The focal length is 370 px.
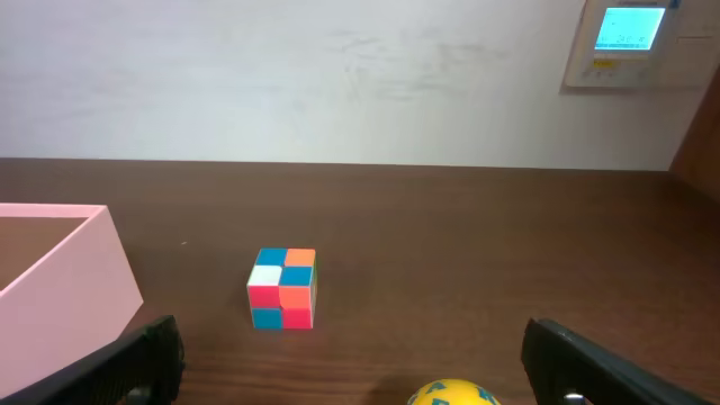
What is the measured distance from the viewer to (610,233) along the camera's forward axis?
45.5cm

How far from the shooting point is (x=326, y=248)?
0.415m

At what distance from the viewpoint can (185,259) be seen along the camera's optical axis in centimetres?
39.1

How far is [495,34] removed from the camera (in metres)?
0.530

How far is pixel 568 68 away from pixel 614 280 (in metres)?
0.337

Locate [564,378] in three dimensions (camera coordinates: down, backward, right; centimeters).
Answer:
(3.9, -7.9, 4.5)

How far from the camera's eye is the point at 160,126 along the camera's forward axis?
0.597 m

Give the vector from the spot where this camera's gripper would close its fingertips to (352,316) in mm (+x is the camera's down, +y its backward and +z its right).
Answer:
(69, -232, -3)

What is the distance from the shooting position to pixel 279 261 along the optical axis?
12.28 inches

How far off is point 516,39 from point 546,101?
4.37 inches

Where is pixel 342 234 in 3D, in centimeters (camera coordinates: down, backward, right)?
(4.0, -43.8, -1.7)

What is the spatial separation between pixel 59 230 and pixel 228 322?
154mm

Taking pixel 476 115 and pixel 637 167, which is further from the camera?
pixel 637 167

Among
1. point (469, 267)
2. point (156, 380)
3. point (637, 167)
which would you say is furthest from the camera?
point (637, 167)

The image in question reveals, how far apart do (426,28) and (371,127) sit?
0.166 metres

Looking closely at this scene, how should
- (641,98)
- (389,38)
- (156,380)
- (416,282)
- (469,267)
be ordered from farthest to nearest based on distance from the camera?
(641,98) > (389,38) > (469,267) > (416,282) > (156,380)

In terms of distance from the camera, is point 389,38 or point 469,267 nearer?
point 469,267

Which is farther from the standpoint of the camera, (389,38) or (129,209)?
(389,38)

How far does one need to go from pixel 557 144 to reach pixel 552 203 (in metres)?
0.144

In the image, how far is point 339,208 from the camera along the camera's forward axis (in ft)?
1.613

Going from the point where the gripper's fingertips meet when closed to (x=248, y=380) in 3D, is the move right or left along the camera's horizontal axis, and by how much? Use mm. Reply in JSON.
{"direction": "left", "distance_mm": 81}

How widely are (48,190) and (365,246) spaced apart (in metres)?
0.467

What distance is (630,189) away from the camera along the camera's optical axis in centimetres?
56.2

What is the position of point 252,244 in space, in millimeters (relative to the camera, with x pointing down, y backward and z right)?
(50, -416, -119)

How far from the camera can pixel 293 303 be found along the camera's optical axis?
296 mm

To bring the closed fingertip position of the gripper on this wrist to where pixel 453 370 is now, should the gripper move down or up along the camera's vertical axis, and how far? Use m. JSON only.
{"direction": "down", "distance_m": 0.096}

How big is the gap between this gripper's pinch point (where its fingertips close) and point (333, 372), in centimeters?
20.7
